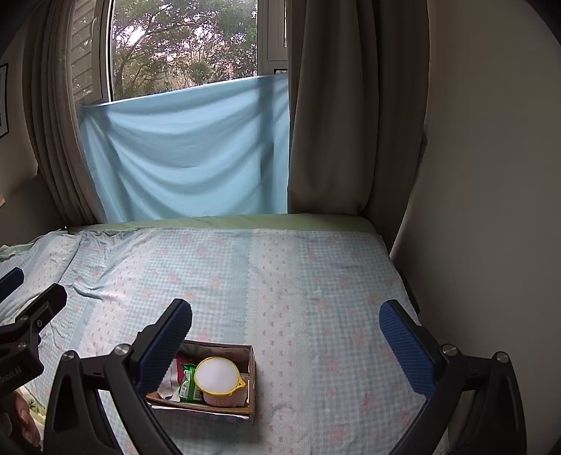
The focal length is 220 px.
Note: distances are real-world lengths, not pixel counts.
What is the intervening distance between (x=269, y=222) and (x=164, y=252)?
47.7 centimetres

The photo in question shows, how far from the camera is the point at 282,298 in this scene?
67.8 cm

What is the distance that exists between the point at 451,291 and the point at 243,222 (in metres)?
0.899

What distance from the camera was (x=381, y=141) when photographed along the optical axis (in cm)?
82.0

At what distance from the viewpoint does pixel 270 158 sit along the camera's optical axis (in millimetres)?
1110

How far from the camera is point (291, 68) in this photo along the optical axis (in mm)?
684

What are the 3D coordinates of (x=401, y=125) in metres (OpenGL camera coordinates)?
(0.489, 0.422, -0.744)

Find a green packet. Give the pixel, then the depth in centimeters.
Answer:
(188, 388), 39.1 centimeters

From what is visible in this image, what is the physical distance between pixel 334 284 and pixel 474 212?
537mm

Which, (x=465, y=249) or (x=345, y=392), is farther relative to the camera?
(x=465, y=249)

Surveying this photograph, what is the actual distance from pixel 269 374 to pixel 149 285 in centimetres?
52.9

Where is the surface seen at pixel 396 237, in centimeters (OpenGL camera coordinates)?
(59.1, -4.5, -103.3)

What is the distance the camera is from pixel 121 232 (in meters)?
0.931

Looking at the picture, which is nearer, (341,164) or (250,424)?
(250,424)

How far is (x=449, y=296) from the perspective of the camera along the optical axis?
1.991ft

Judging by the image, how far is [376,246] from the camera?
84.1 cm

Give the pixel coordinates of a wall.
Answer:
[483, 172]

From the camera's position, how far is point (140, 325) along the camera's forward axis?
56.7 centimetres

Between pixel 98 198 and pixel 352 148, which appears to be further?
pixel 98 198
